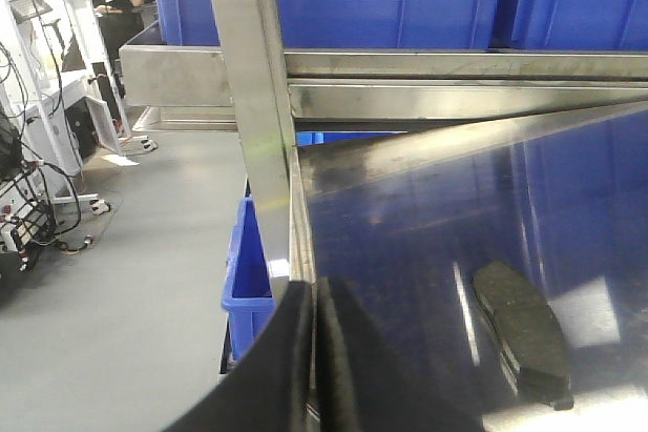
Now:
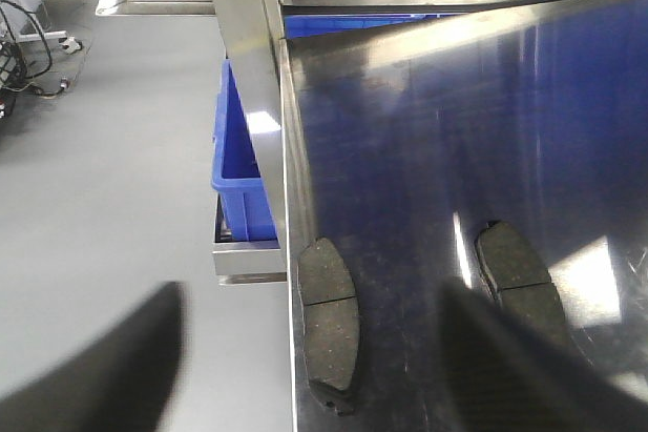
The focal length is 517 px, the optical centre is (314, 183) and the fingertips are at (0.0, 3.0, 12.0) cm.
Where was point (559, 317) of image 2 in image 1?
[556, 333]
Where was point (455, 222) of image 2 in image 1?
[452, 269]
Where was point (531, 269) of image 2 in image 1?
[526, 295]
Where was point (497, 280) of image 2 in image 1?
[492, 304]
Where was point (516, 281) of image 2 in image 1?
[511, 304]
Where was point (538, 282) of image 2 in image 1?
[533, 305]
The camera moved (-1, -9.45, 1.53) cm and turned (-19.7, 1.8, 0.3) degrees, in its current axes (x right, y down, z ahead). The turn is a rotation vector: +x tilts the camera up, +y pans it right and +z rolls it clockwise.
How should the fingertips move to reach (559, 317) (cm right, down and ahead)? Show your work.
Same point in image 1: (556, 333)
Lens distortion: small
With the camera's turn undone = (556, 333) rotated by (19.7, -1.8, -0.3) degrees = (528, 149)
Shift in y = 149 − 317 = -168 px
Pixels from centre = 149 − 183 = -34 px
Depth = (focal length × move down − pixels from centre × move ahead) ÷ shift = (517 × (-9.45) − (-34) × 1.53) ÷ (-168) = (-4885.65 − (-52.02)) ÷ (-168) = -4833.63 ÷ (-168) = 28.8 cm
Right of the camera ≈ 13.5 cm
Down from the camera ≈ 7.4 cm
From the fingertips = (right, down, depth) − fingertips = (13.5, 7.4, 28.8) − (0.0, 3.0, 12.0) = (13.5, 4.4, 16.8) cm
Between the fingers? no
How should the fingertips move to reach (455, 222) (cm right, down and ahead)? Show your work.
Same point in image 1: (452, 269)
Lens distortion: small
With the camera's turn undone = (452, 269) rotated by (19.7, -1.8, -0.3) degrees = (435, 89)
Shift in y = 89 − 222 = -133 px
Pixels from centre = 89 − 183 = -94 px
Depth = (focal length × move down − pixels from centre × move ahead) ÷ shift = (517 × (-9.45) − (-94) × 1.53) ÷ (-133) = (-4885.65 − (-143.82)) ÷ (-133) = -4741.83 ÷ (-133) = 35.7 cm
Right of the camera = (x − centre x) × depth ÷ focal length = (455 − 314) × 35.7 ÷ 517 = 9.7 cm
Down from the camera = (y − centre y) × depth ÷ focal length = (222 − 183) × 35.7 ÷ 517 = 2.7 cm
From the fingertips = (right, down, depth) − fingertips = (9.7, 2.7, 35.7) − (0.0, 3.0, 12.0) = (9.7, -0.3, 23.7) cm
Between the fingers? no
